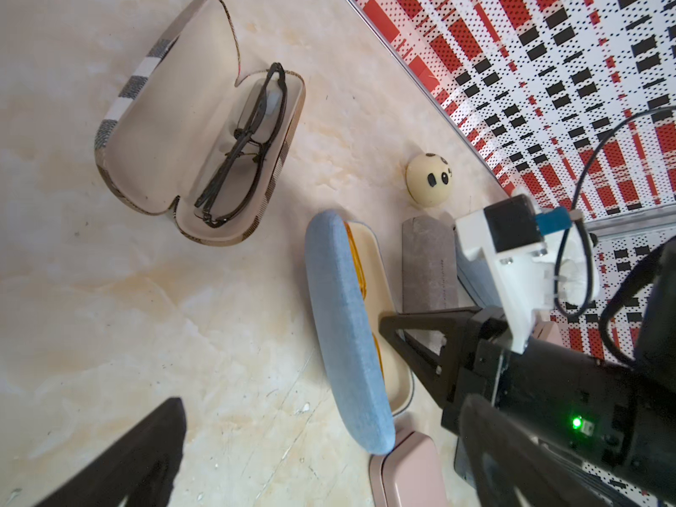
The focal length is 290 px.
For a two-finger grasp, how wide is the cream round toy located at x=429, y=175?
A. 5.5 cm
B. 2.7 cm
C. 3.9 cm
A
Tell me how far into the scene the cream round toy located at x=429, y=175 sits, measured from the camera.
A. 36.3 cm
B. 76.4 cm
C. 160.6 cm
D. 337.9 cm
A
